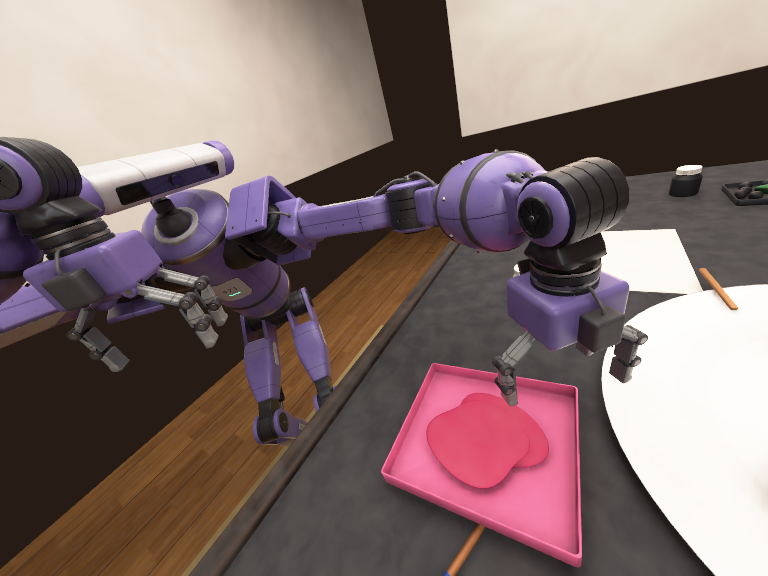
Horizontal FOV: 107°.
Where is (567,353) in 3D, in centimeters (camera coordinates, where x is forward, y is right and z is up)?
(57.7, 37.2, -13.3)

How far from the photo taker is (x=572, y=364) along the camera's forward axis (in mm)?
553

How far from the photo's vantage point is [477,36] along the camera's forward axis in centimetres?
160.8

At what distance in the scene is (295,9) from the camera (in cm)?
180.2

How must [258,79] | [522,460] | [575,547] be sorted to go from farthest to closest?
1. [258,79]
2. [522,460]
3. [575,547]

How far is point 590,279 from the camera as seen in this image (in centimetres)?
27.4

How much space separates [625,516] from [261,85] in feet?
7.211

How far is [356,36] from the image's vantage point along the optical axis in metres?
2.274

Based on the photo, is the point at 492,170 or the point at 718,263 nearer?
the point at 492,170

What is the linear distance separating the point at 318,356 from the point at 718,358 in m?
0.975

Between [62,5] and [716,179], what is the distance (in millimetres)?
2431

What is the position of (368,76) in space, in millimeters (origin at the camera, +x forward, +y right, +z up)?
(2428, -132, 1804)

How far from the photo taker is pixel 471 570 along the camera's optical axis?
1.151 ft

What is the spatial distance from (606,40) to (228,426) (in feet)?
9.257

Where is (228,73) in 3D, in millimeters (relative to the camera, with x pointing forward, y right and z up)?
(1497, -818, 1128)

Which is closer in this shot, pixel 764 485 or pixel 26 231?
pixel 26 231

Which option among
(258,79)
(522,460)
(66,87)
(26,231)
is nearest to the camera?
(26,231)

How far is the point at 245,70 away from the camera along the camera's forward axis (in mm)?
1569

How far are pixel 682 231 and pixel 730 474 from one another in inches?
29.46

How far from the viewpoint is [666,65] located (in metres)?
1.330

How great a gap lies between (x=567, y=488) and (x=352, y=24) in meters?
3.014

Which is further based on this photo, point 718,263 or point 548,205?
point 718,263

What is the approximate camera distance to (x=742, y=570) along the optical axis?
0.934 feet
